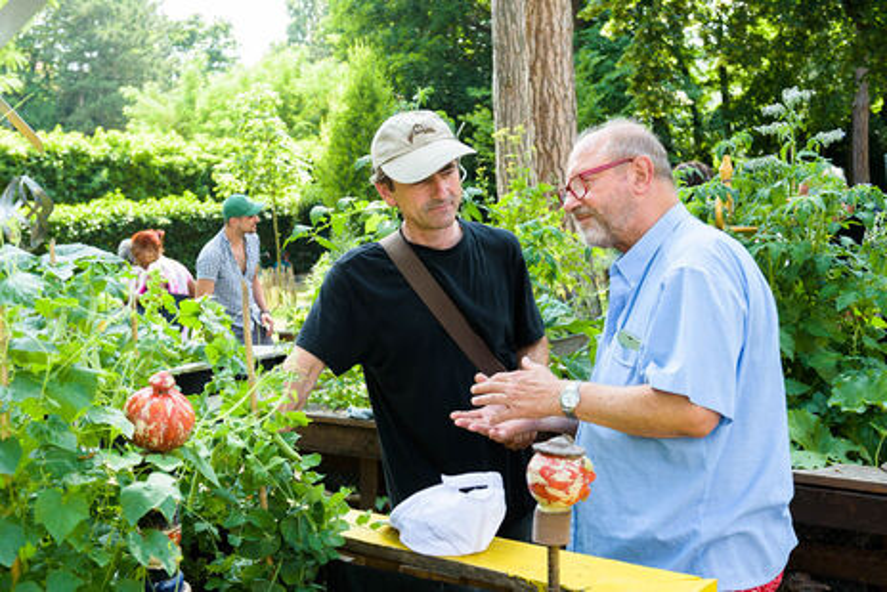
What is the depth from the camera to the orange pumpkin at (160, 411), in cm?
139.6
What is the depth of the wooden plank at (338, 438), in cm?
414.8
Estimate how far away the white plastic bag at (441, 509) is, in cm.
178.1
